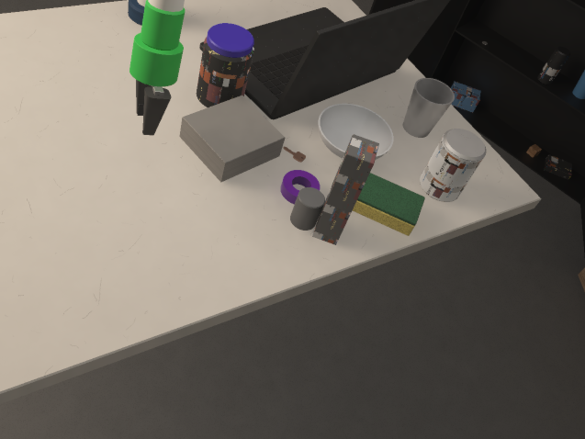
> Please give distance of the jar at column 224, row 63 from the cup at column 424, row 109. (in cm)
36.9 cm
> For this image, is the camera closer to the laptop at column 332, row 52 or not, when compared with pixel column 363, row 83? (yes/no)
yes
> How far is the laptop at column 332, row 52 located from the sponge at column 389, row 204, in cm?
26.7 cm
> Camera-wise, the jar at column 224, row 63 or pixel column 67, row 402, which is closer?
the jar at column 224, row 63
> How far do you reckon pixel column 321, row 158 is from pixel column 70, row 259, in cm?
46.2 cm
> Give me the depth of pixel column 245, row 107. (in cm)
108.4 cm
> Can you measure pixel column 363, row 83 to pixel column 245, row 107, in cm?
30.0 cm
